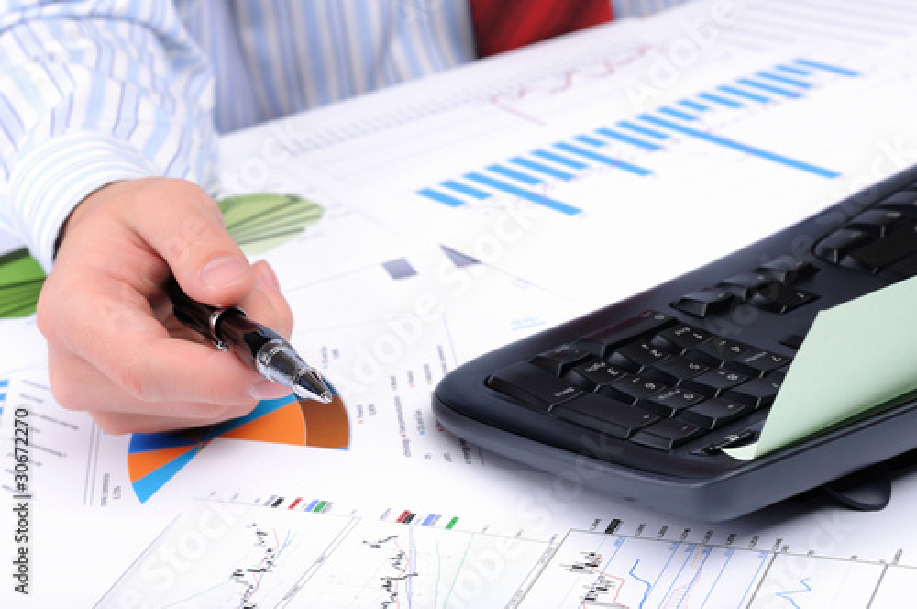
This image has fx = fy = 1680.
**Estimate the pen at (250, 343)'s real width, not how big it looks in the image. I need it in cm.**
1.4 cm.

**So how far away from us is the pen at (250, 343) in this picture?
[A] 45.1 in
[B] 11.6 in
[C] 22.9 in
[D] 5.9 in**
[C]

